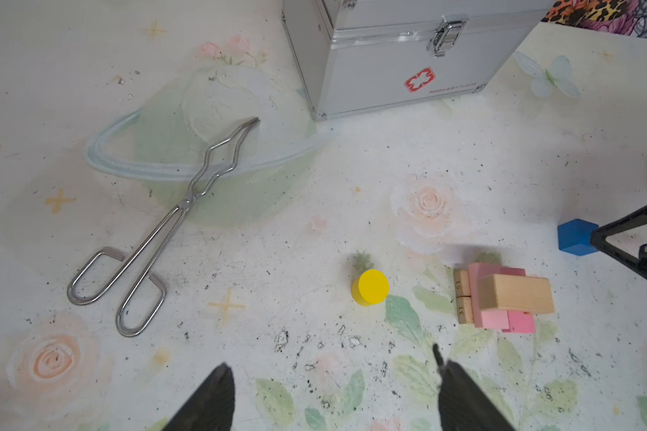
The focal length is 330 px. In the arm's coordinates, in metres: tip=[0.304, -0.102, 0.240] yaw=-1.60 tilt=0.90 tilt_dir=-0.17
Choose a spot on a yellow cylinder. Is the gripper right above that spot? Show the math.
Yellow cylinder: at (369, 287)
Where the gripper would land: (290, 367)
Gap right in the image ≈ 0.068 m
Gap up in the image ≈ 0.064 m
Image right, in the arm's axes = (cos(yaw), sin(yaw)) = (cos(-1.60), sin(-1.60)) = (-0.029, -1.000)
Image up, in the arm's axes = (-sin(yaw), cos(yaw)) = (1.000, -0.029)
Move = gap right · image right + gap up · image up = 0.068 · (-0.029, -1.000) + 0.064 · (1.000, -0.029) = (0.062, -0.070) m
Goal = tip + move = (0.304, -0.102) + (0.062, -0.070) = (0.366, -0.172) m
Distance to move = √(0.062² + (-0.070)²) = 0.094 m
Lined up (within 0.02 m)? 0.094 ≥ 0.02, so no
